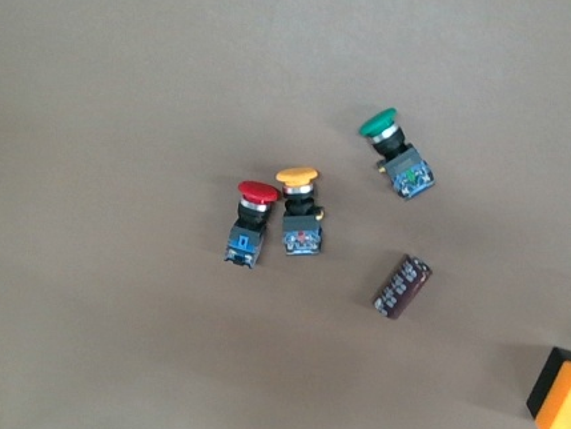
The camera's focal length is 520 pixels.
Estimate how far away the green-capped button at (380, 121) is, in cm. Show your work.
Real span ≈ 3.6 cm
Opposite edges: (362, 135), (396, 111)
Span in pixels = sqrt((396 - 362)^2 + (135 - 111)^2) = 42 px
Distance from the camera = focal length * real span / span in pixels = 520 * 3.6 / 42 = 44.6 cm
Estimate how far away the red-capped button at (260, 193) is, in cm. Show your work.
Real span ≈ 3.5 cm
Opposite edges: (241, 193), (278, 193)
Span in pixels = 278 - 241 = 37 px
Distance from the camera = focal length * real span / span in pixels = 520 * 3.5 / 37 = 49.2 cm
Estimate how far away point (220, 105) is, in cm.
48.4
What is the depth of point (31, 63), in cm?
48.6
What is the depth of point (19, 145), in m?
0.514
